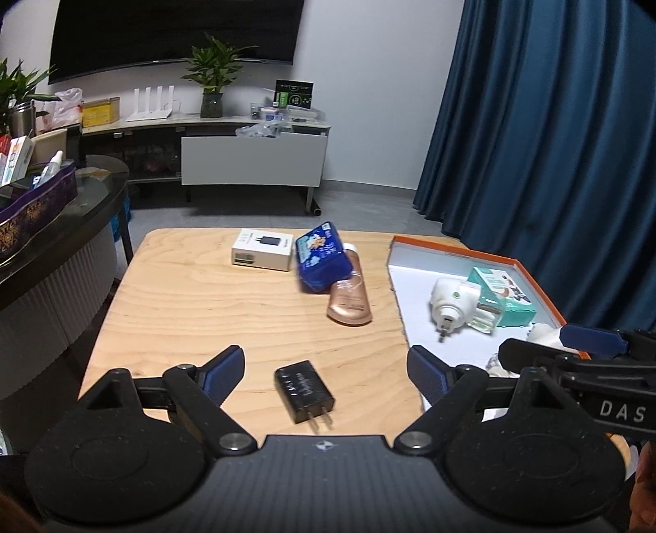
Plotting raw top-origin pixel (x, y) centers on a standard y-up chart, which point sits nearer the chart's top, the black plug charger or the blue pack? the black plug charger
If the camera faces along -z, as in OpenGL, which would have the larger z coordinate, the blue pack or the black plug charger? the black plug charger
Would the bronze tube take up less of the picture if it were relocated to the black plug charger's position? no
